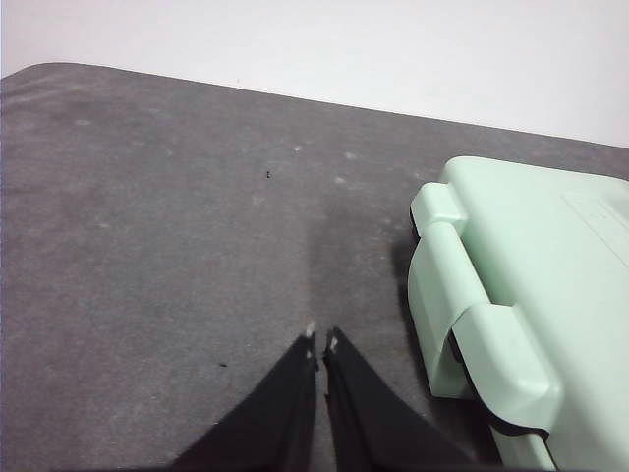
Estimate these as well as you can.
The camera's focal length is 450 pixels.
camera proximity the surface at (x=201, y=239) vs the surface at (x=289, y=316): The surface at (x=289, y=316).
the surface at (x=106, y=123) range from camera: 20 inches.
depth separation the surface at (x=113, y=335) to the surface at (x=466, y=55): 16 inches.
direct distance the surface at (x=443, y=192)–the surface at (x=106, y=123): 15 inches.
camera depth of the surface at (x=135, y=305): 11 inches.
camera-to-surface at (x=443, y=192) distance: 12 inches.
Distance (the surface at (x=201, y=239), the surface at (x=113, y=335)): 4 inches.
